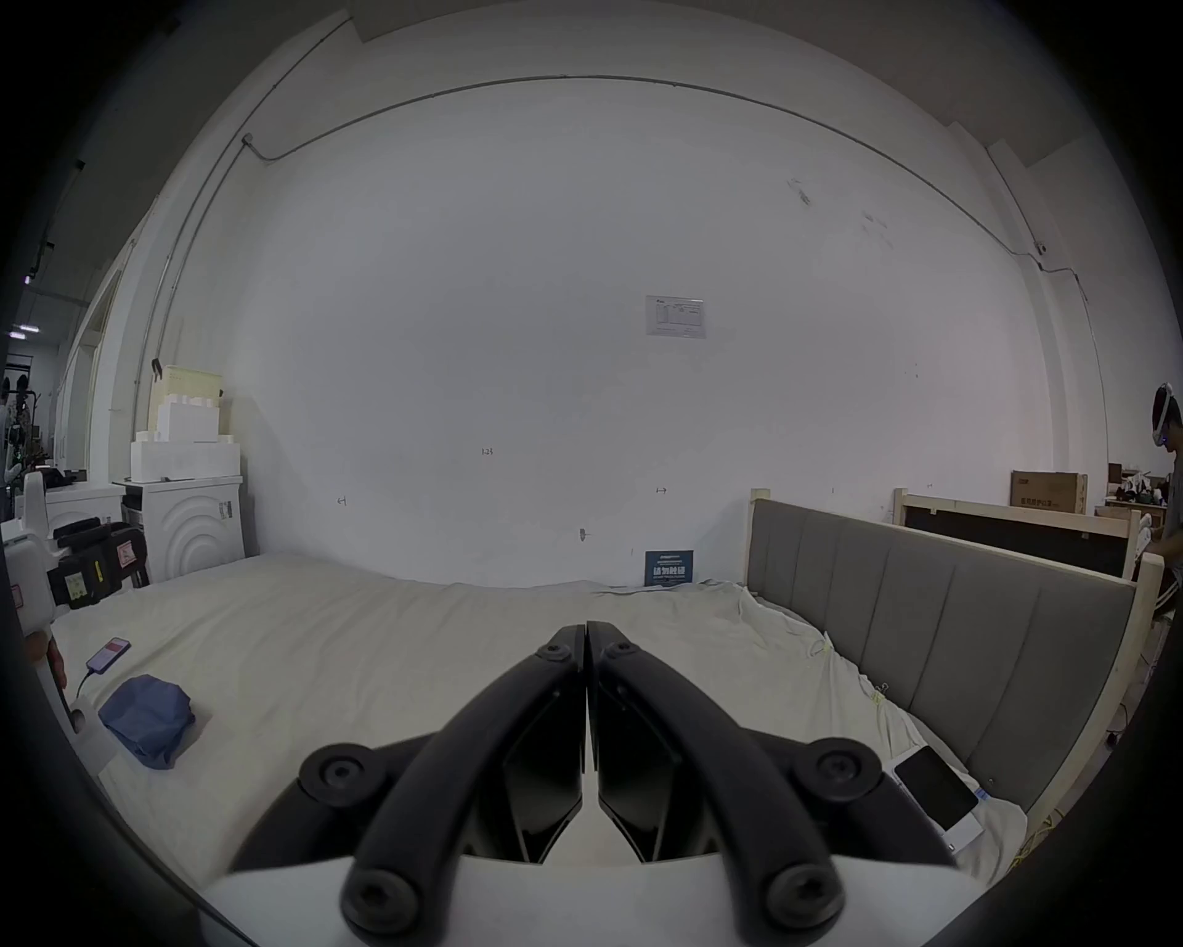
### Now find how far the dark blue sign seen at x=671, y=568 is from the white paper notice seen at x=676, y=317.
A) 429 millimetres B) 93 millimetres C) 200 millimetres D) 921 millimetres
D)

